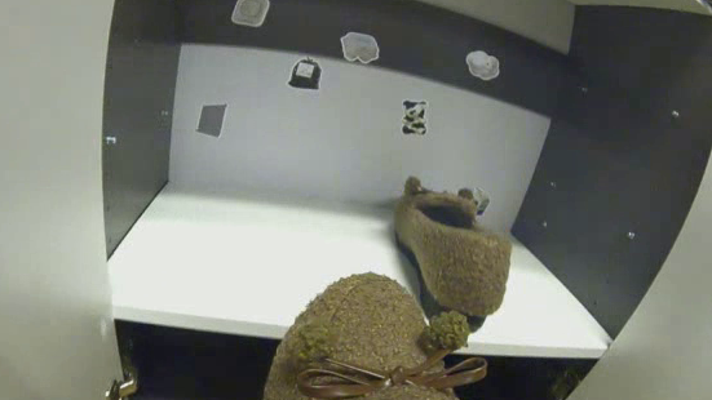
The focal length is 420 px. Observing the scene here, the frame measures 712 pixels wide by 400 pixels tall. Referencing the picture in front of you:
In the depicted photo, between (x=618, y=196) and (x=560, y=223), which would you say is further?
(x=560, y=223)

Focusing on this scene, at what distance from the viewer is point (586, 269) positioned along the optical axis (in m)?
0.480

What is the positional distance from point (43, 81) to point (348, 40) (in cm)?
43.4

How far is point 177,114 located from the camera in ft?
1.670

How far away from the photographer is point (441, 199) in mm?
436

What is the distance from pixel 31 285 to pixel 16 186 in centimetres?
5.8

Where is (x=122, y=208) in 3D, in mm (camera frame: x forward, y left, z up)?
(337, 212, 0)

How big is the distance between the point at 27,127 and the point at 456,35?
539 mm

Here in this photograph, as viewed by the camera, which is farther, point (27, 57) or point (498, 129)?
point (498, 129)

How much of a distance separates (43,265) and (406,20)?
0.528 metres

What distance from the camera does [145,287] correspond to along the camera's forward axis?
0.292 meters

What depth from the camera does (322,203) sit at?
0.581 meters

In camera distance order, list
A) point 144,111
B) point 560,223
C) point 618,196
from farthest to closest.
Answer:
point 560,223
point 618,196
point 144,111

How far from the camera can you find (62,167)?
0.174 meters

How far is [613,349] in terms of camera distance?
0.370 metres

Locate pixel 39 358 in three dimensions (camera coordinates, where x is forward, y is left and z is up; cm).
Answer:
(15.2, 16.3, -8.6)

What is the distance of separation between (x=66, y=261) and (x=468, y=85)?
0.547 meters

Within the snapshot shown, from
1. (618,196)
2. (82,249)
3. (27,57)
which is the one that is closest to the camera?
(27,57)

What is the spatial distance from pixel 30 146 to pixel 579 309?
0.561 meters

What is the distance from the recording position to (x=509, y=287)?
46.7 cm

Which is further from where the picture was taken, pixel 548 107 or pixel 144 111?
pixel 548 107

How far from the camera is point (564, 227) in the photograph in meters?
0.546

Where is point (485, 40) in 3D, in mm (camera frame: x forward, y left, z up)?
(543, -193, 269)
